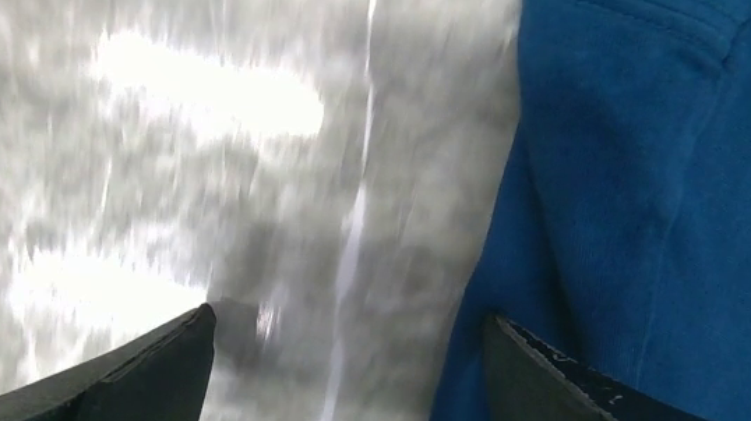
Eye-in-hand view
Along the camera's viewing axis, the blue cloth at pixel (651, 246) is 6 inches out.
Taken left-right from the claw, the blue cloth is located 3 inches to the right.
